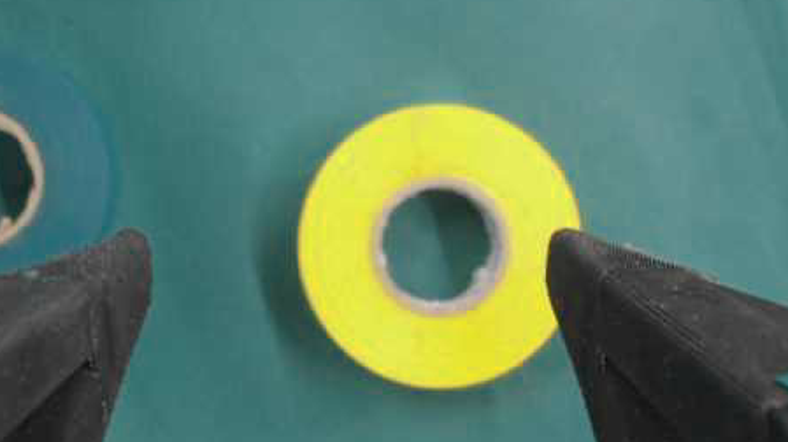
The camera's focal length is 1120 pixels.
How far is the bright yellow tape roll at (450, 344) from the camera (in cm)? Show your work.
True size ~ 7.6 cm
Edges: (403, 384), (464, 106)
Size in the image = sqrt((464 - 403)**2 + (384 - 106)**2) = 285 px
Depth = focal length * true size / size in the image = 1120 * 7.6 / 285 = 29.9 cm
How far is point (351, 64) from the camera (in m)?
0.316
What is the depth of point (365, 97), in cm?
31.6
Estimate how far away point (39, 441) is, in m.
0.136
